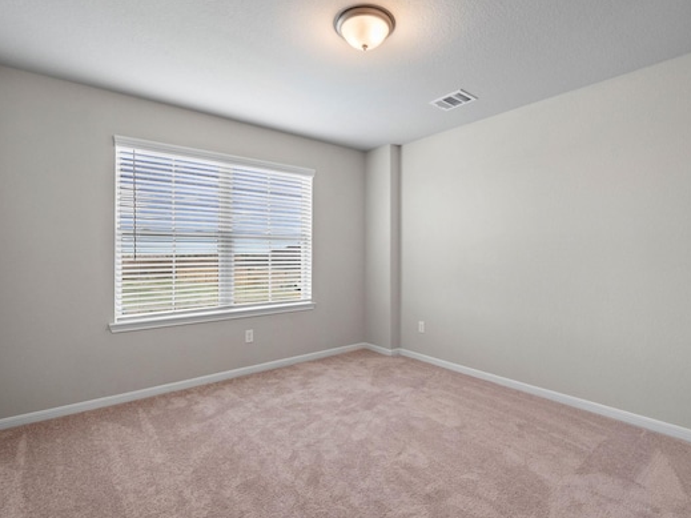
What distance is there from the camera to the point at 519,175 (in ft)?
11.0

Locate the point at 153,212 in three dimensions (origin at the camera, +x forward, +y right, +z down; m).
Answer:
(3.40, -1.63, -0.40)

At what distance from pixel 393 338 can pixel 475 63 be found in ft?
9.95

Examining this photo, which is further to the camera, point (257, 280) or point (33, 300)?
point (257, 280)

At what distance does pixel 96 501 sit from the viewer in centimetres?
196

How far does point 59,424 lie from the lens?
285 cm

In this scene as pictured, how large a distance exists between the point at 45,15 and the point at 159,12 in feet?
2.08

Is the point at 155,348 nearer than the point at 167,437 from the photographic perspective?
No

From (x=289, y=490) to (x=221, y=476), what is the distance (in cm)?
42

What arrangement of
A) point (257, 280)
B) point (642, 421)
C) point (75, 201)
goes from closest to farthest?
point (642, 421)
point (75, 201)
point (257, 280)

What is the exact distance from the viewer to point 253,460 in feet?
7.53

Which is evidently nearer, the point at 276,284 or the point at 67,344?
the point at 67,344

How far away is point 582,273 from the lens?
116 inches

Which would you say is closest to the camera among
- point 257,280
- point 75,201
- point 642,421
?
point 642,421

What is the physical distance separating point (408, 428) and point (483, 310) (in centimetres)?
152

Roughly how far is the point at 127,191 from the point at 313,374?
234 cm

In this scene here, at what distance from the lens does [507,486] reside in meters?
1.95

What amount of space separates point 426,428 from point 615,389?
1460mm

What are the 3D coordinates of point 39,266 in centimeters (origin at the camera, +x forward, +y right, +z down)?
(291, -220, 6)

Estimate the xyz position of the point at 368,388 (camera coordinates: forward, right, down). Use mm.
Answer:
(3450, 215, 1164)

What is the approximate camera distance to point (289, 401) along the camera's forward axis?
318 centimetres

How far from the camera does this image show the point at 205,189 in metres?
3.69

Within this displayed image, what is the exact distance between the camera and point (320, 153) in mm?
4443
